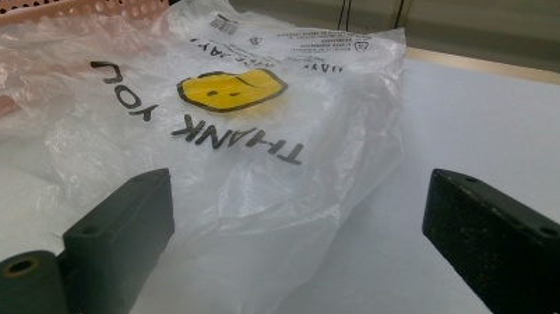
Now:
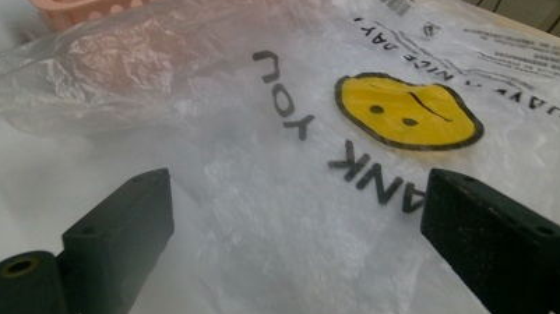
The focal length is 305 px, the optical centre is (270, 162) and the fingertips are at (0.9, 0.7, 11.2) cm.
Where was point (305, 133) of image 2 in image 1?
[149, 116]
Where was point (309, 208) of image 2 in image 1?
[155, 164]
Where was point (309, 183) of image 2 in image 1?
[154, 148]
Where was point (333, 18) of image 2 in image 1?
[175, 43]
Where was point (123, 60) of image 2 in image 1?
out of view
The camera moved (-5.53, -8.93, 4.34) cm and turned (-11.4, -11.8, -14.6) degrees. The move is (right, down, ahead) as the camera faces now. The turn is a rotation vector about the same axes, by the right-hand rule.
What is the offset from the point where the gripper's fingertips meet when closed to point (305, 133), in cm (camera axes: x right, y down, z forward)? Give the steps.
Match in image 1: (149, 116)
Lens distortion: small
With the camera's turn undone = (149, 116) rotated by (11.4, 11.8, 14.6) degrees = (235, 34)
Parallax in y = 34 − 133 = -99 px
Pixels from centre = 34 − 162 = -128 px
Depth = (focal length × move down − pixels from centre × move ahead) / parallax = (305 × (-8.93) − (-128) × 4.34) / (-99) = (-2723.65 − (-555.52)) / (-99) = -2168.13 / (-99) = 21.9 cm
Right of the camera = (x − centre x) × depth / focal length = (305 − 270) × 21.9 / 305 = 2.5 cm
Down from the camera = (y − centre y) × depth / focal length = (133 − 162) × 21.9 / 305 = -2.1 cm
From the fingertips = (right, down, depth) − fingertips = (2.5, -2.1, 21.9) − (0.9, 0.7, 11.2) = (1.6, -2.8, 10.7) cm
Would closing now pinch that exact spot? no
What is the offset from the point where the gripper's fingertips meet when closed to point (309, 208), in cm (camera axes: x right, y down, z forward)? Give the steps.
Match in image 1: (155, 164)
Lens distortion: small
With the camera's turn undone = (155, 164) rotated by (11.4, 11.8, 14.6) degrees = (231, 84)
Parallax in y = 84 − 208 = -124 px
Pixels from centre = 84 − 162 = -78 px
Depth = (focal length × move down − pixels from centre × move ahead) / parallax = (305 × (-8.93) − (-78) × 4.34) / (-124) = (-2723.65 − (-338.52)) / (-124) = -2385.13 / (-124) = 19.2 cm
Right of the camera = (x − centre x) × depth / focal length = (309 − 270) × 19.2 / 305 = 2.5 cm
Down from the camera = (y − centre y) × depth / focal length = (208 − 162) × 19.2 / 305 = 2.9 cm
From the fingertips = (right, down, depth) − fingertips = (2.5, 2.9, 19.2) − (0.9, 0.7, 11.2) = (1.6, 2.2, 8.0) cm
Would closing now pinch that exact spot? no
